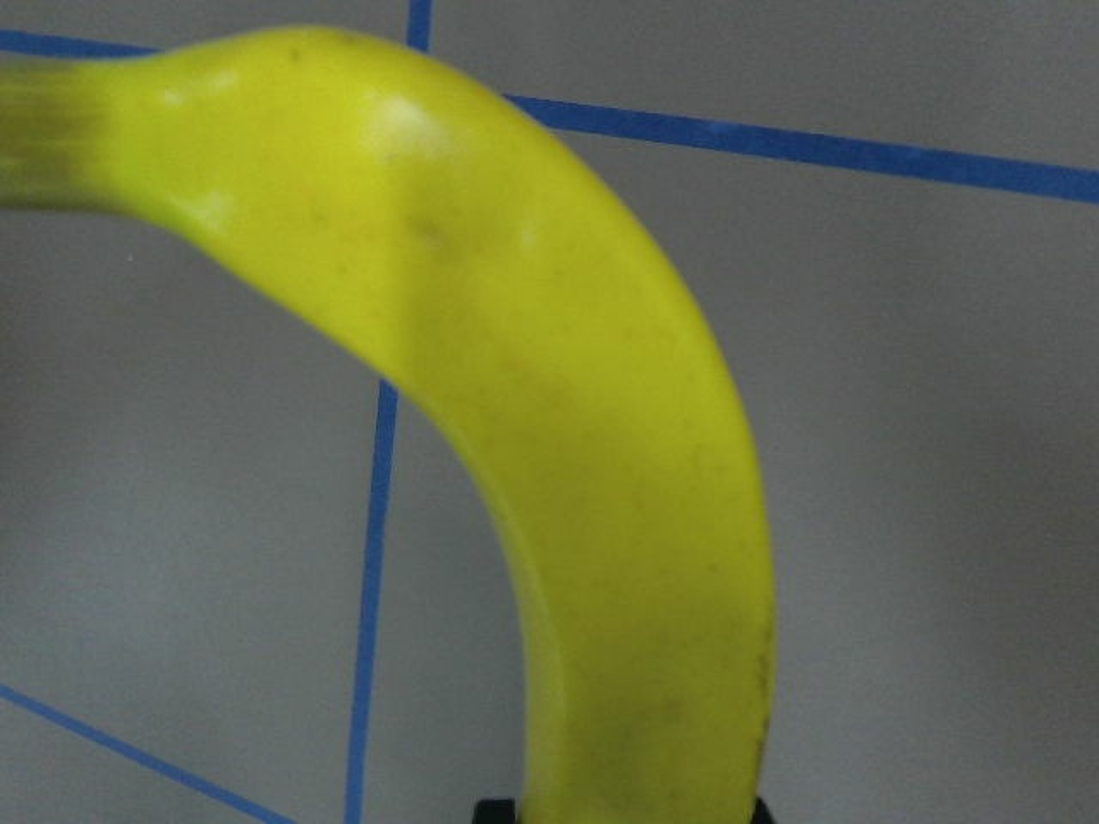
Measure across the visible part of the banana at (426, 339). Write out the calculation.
Actual span ≈ 10.7 cm
Edge pixels: (180, 48), (763, 738)
Span in the image = √((763 − 180)² + (738 − 48)²) = 903 px
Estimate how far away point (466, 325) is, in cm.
8.5
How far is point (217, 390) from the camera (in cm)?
39.9
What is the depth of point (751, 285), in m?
0.297
